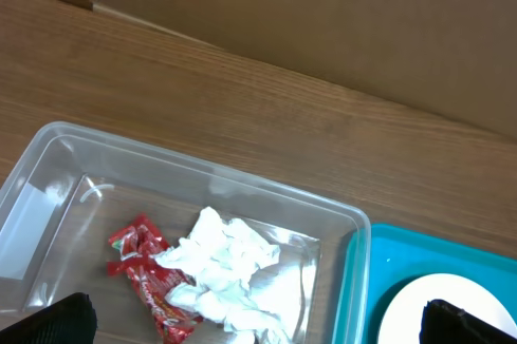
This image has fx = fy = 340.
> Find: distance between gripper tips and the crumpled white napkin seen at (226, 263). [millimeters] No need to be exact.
285 mm
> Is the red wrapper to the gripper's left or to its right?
left
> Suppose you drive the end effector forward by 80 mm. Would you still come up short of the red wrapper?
yep
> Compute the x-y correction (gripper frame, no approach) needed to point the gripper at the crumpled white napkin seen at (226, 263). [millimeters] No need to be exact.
left: 35 mm, down: 163 mm
